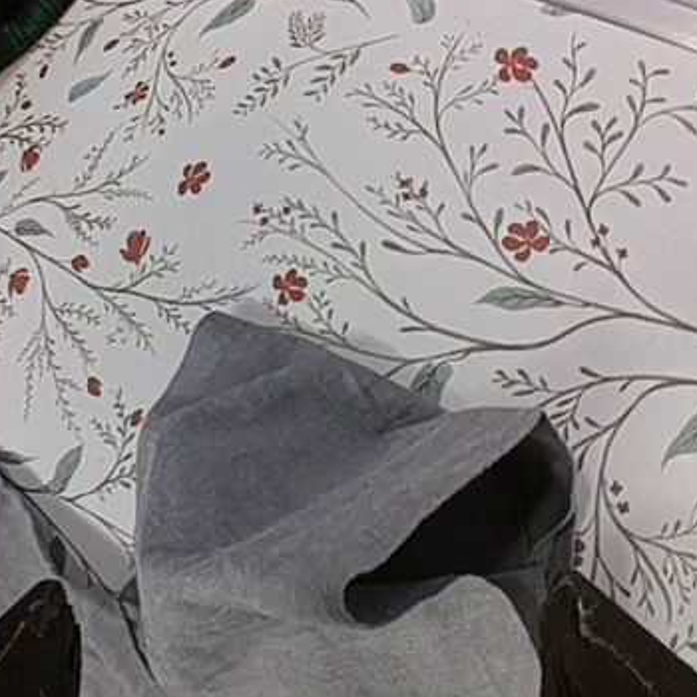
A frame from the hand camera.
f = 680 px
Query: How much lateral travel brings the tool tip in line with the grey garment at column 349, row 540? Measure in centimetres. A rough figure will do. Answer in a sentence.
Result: With respect to the gripper tips, the lateral displacement of the grey garment at column 349, row 540 is 1 cm to the right.
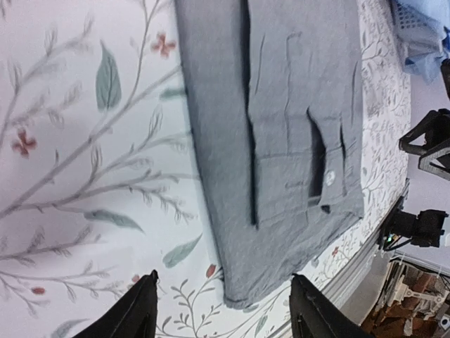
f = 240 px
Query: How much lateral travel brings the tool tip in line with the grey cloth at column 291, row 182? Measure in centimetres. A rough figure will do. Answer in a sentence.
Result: With respect to the gripper tips, the lateral displacement of the grey cloth at column 291, row 182 is 5 cm to the right.
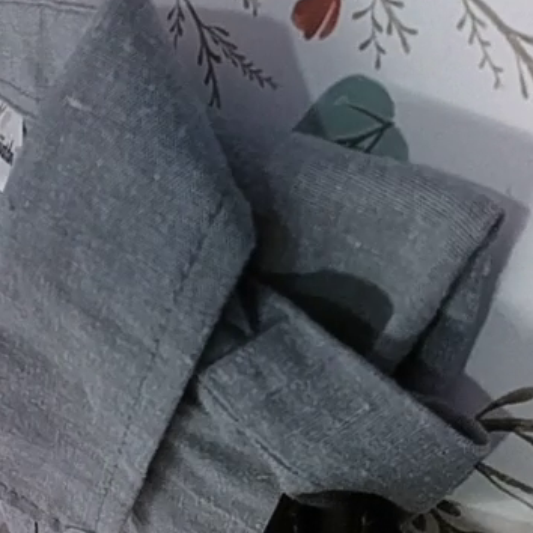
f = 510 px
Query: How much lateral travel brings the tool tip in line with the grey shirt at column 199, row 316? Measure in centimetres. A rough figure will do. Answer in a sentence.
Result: With respect to the gripper tips, the lateral displacement of the grey shirt at column 199, row 316 is 2 cm to the left.
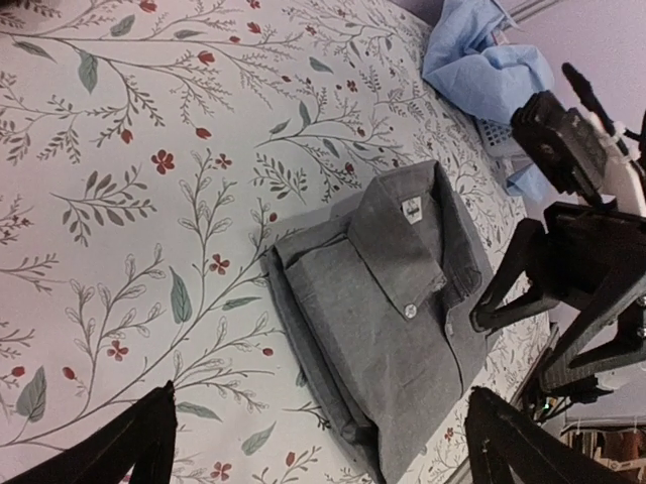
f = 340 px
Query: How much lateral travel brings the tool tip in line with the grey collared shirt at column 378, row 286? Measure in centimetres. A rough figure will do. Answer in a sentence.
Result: With respect to the gripper tips, the lateral displacement of the grey collared shirt at column 378, row 286 is 4 cm to the right.
